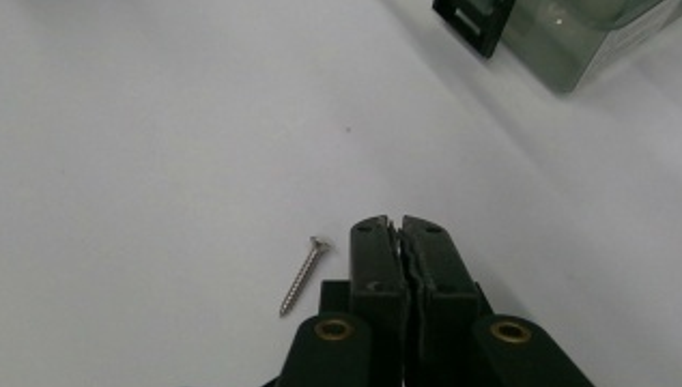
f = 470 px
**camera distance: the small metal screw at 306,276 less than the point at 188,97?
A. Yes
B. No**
A

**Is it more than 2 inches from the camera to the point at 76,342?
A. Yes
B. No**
A

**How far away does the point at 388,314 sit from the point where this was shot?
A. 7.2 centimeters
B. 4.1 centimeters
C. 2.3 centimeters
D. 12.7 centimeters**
A

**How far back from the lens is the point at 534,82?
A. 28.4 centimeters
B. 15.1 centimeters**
B

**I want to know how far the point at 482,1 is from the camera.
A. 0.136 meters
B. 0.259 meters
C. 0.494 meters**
A

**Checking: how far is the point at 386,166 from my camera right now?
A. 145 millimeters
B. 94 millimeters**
A

